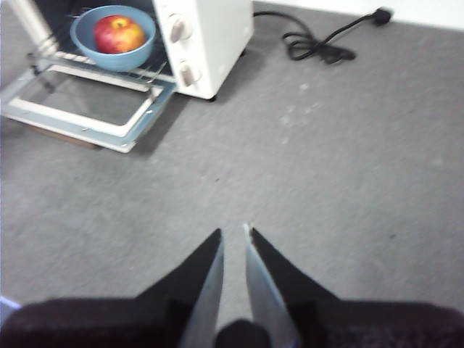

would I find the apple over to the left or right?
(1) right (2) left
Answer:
2
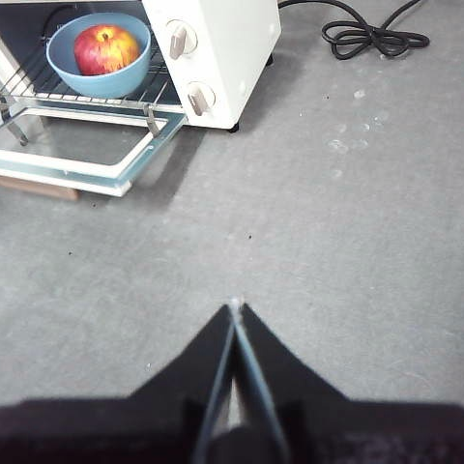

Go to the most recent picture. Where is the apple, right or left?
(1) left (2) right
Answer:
1
